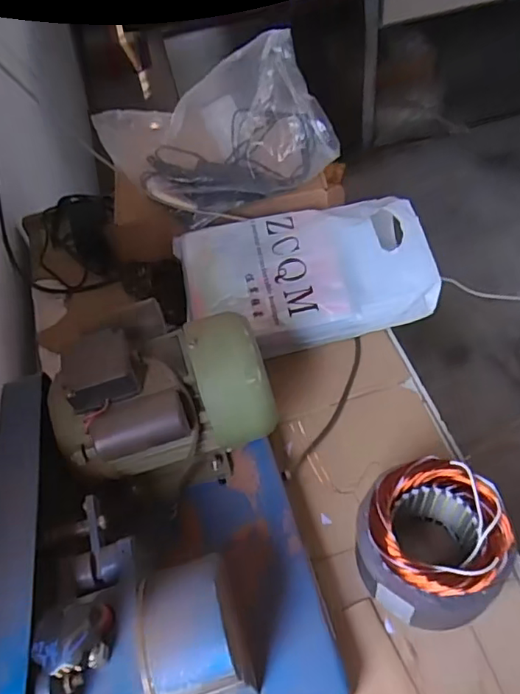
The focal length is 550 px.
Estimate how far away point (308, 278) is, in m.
0.777
